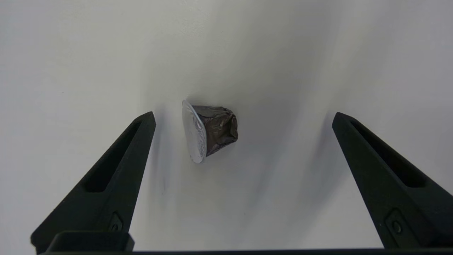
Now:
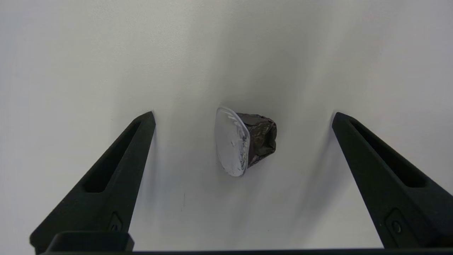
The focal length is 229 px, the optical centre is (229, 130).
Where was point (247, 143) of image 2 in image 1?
[203, 133]
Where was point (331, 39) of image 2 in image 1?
[281, 35]
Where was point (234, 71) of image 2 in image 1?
[194, 68]
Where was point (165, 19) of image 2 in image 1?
[127, 23]
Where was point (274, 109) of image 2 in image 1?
[234, 101]
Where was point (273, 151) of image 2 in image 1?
[235, 140]
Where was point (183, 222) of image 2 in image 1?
[165, 206]
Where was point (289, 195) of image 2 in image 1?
[259, 181]
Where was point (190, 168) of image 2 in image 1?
[165, 157]
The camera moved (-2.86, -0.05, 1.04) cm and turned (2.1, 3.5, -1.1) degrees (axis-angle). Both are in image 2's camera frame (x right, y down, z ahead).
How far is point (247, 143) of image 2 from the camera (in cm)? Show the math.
Same point in image 1: (203, 133)
Lens distortion: small
Without the rotation = (203, 133) rotated by (-2.1, -3.5, 1.1) degrees = (189, 141)
Disparity in x = 189 - 247 = -58 px
Pixels from centre = 189 - 229 = -40 px
Depth = (focal length · move right - pixels from centre · move ahead) / disparity = (229 · (-2.86) - (-40) · 1.04) / (-58) = (-654.94 - (-41.6)) / (-58) = -613.34 / (-58) = 10.6 cm
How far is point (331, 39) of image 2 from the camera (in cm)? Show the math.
Same point in image 1: (281, 35)
Lens distortion: small
Without the rotation = (281, 35) rotated by (-2.1, -3.5, 1.1) degrees = (268, 47)
Disparity in x = 268 - 331 = -63 px
Pixels from centre = 268 - 229 = 39 px
Depth = (focal length · move right - pixels from centre · move ahead) / disparity = (229 · (-2.86) - 39 · 1.04) / (-63) = (-654.94 - 40.56) / (-63) = -695.5 / (-63) = 11.0 cm
